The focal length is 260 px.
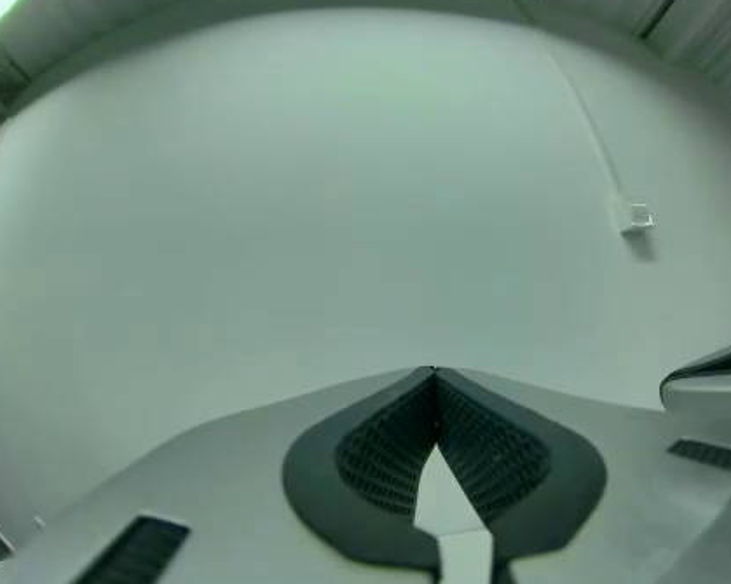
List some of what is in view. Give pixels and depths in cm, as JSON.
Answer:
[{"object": "small box", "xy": [635, 218], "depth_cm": 37.6}]

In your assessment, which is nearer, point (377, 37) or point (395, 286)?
point (395, 286)

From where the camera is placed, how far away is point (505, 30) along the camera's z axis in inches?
21.39

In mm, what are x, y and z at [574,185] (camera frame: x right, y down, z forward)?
(470, -233, 441)

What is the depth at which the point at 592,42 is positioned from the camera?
20.73 inches

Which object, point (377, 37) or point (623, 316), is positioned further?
point (377, 37)

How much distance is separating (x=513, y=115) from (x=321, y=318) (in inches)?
25.01

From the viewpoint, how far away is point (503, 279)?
430 mm

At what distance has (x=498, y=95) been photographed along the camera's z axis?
1.622 feet

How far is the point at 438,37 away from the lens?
54.6cm

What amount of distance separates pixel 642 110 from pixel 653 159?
0.268 m

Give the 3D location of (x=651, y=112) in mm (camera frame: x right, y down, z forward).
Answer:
(1034, -641, 453)

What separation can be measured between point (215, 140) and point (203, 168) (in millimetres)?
77

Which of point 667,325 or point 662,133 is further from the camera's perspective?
point 662,133

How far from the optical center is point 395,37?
55.4 cm

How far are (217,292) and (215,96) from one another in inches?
20.42

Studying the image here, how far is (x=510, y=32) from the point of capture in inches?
21.27

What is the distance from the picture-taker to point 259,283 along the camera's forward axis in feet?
1.552
